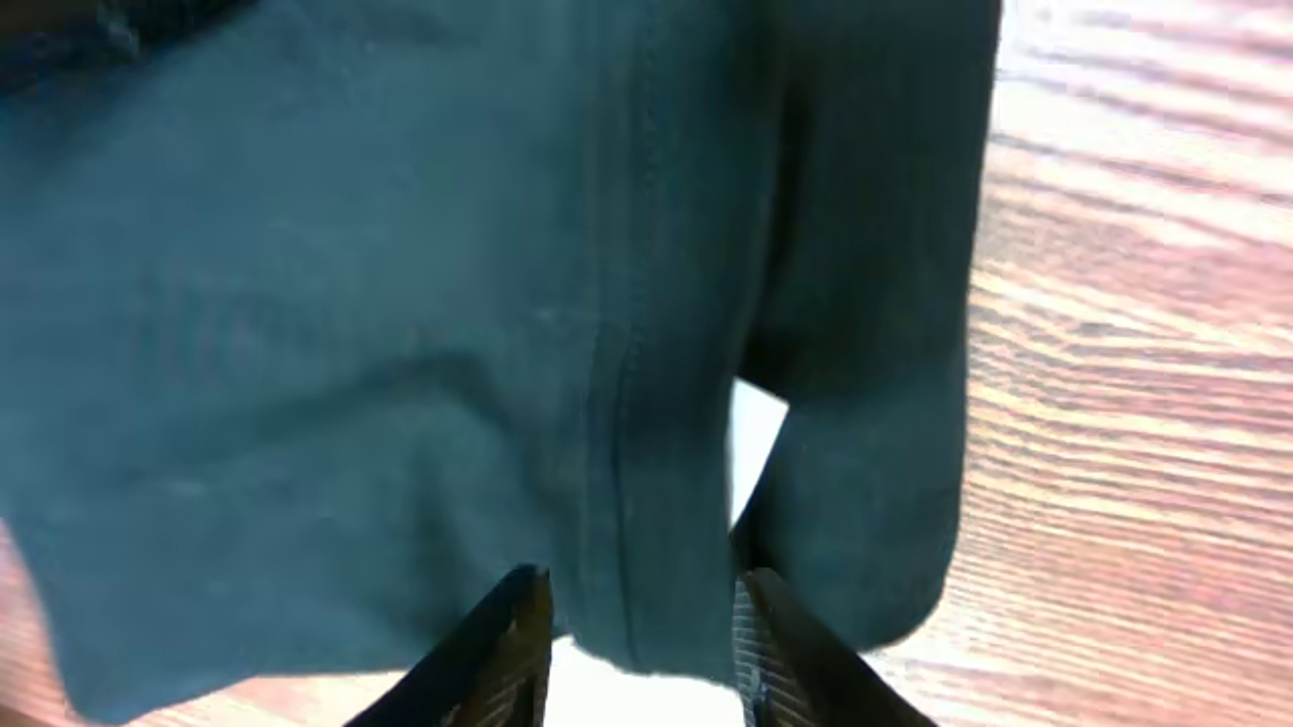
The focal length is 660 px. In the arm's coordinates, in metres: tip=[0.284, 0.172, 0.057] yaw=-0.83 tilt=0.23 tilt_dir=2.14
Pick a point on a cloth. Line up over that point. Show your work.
Cloth: at (364, 303)
Spot straight below the gripper: (701, 412)
Gap right in the image ≈ -0.086 m
Gap up in the image ≈ 0.018 m
Image right, in the arm's axes = (cos(yaw), sin(yaw)) = (cos(-0.83), sin(-0.83)) = (0.675, -0.738)
Image up, in the arm's axes = (-sin(yaw), cos(yaw)) = (0.738, 0.675)
Move = gap right × image right + gap up × image up = -0.086 × (0.675, -0.738) + 0.018 × (0.738, 0.675) = (-0.045, 0.076) m
New position = tip + move = (0.284, 0.172) + (-0.045, 0.076) = (0.239, 0.248) m
Length of the move = √((-0.045)² + 0.076²) = 0.088 m
Lined up already (within 0.02 m)? 0.088 ≥ 0.02, so no
